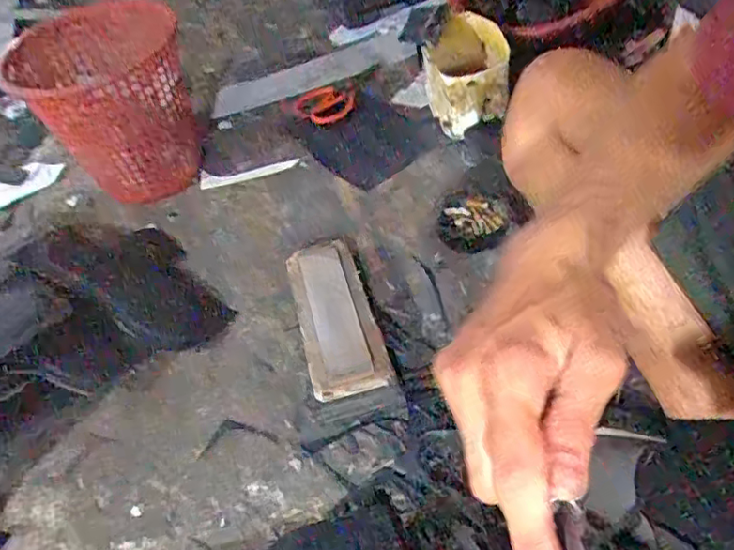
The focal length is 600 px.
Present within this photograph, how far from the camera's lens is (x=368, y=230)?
0.842m

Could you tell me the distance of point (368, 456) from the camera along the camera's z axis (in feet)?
2.068

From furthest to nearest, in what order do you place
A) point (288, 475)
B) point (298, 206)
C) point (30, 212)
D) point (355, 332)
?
point (30, 212) → point (298, 206) → point (355, 332) → point (288, 475)

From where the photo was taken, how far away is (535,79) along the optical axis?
550 millimetres

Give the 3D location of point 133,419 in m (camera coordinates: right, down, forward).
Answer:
(-0.272, 0.168, 0.704)

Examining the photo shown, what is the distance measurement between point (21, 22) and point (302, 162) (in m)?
1.122

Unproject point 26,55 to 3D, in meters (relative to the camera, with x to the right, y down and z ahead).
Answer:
(-0.500, -0.322, 0.886)

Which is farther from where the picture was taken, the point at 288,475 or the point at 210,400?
the point at 210,400

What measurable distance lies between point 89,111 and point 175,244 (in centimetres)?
24.7

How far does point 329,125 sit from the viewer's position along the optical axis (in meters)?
1.011

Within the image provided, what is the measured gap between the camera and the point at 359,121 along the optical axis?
105.0cm

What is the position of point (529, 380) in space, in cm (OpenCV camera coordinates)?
(6.8, 4.4, 25.1)

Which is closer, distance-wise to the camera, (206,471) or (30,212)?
(206,471)

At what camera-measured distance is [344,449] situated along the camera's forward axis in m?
0.639

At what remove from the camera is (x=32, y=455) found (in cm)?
67.2

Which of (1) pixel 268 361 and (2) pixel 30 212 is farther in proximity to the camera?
(2) pixel 30 212

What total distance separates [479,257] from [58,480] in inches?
21.66

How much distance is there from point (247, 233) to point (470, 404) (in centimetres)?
66.6

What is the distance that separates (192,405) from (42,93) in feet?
1.986

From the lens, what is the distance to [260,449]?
0.657 metres

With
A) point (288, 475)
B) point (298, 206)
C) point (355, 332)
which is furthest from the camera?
point (298, 206)

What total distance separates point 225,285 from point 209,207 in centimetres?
19.5

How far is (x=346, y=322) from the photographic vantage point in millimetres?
713
